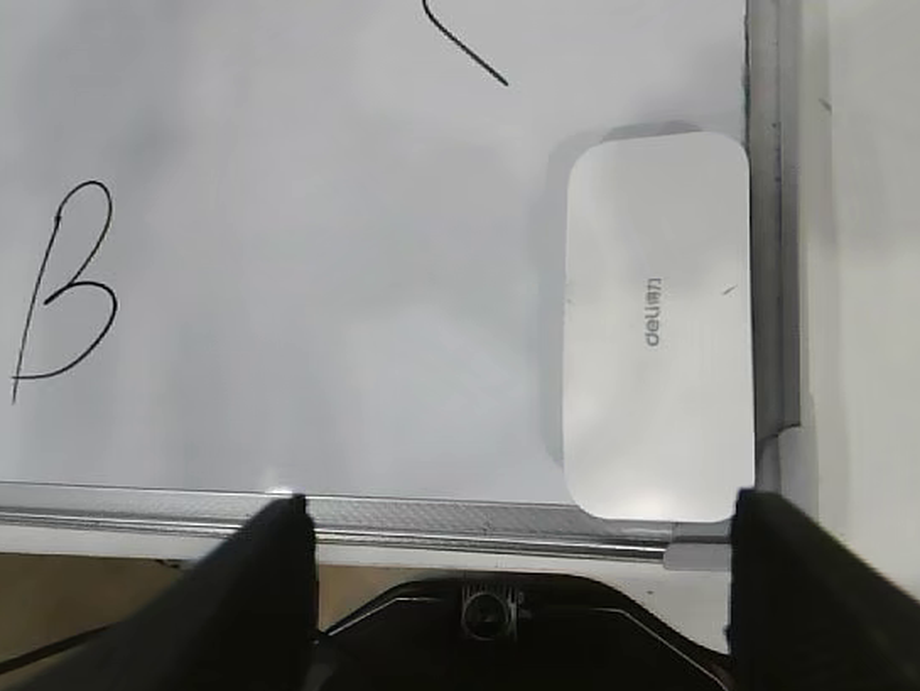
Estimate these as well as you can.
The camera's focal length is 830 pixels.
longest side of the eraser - 13.3 centimeters
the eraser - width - 6.1 centimeters
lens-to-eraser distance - 27.0 centimeters
